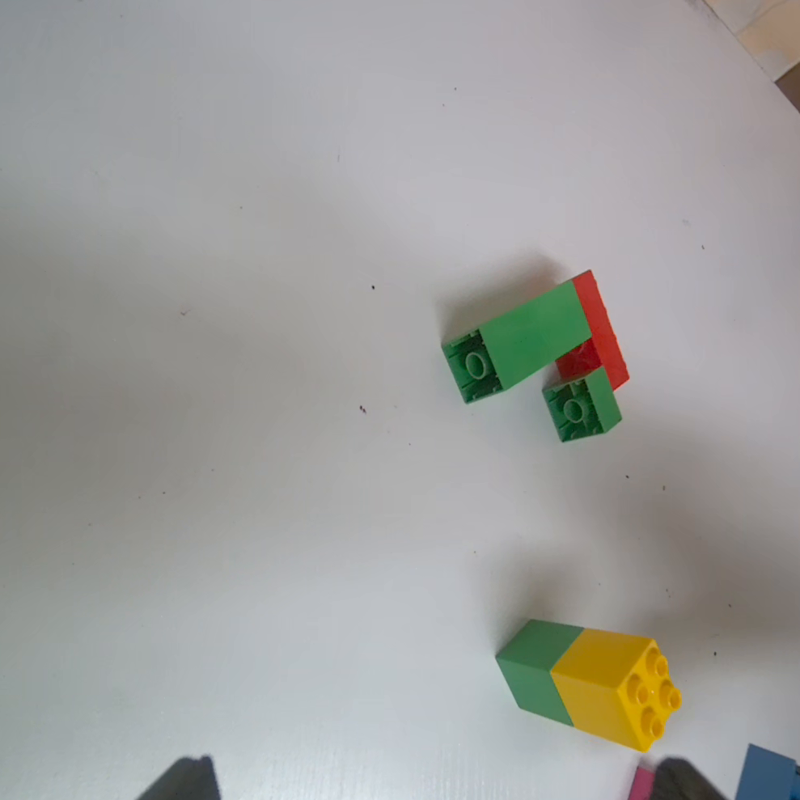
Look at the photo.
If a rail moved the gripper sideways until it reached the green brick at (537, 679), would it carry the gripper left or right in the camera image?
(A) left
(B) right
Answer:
(B) right
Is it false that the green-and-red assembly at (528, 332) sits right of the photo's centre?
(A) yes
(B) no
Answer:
(B) no
